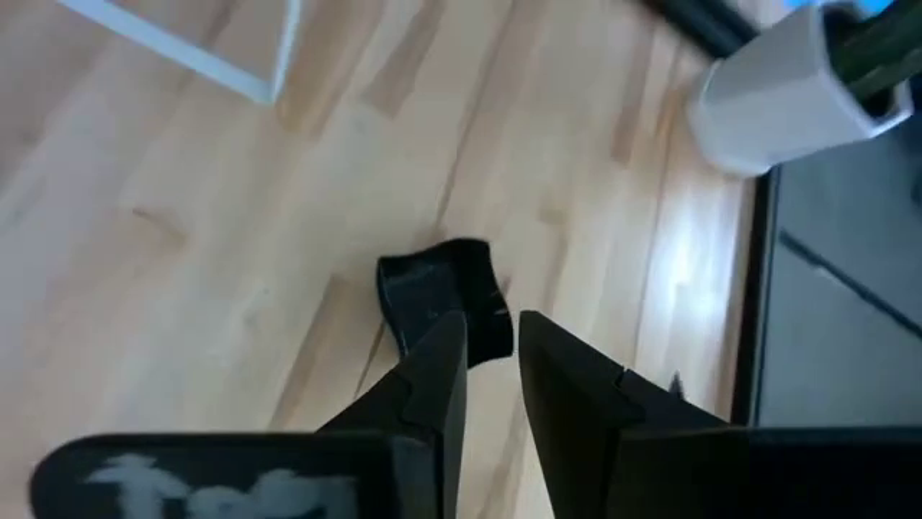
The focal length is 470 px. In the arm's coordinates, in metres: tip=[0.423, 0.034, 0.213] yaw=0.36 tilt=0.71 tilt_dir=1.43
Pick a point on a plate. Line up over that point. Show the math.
Plate: at (434, 281)
Where the gripper would land: (342, 362)
Error right in the picture ~ 0.048 m
Error up in the picture ~ 0.050 m
Picture right, in the arm's axes = (cos(yaw), sin(yaw)) = (cos(0.36), sin(0.36)) = (0.936, 0.352)
Picture up, in the arm's axes = (-sin(yaw), cos(yaw)) = (-0.352, 0.936)
Move = error right * picture right + error up * picture up = 0.048 * (0.936, 0.352) + 0.050 * (-0.352, 0.936) = (0.027, 0.064) m
New position = tip + move = (0.423, 0.034) + (0.027, 0.064) = (0.450, 0.098) m
Distance to move = sqrt(0.027**2 + 0.064**2) = 0.069 m
Lined up to begin with (within 0.02 m)? 0.069 >= 0.02, so no
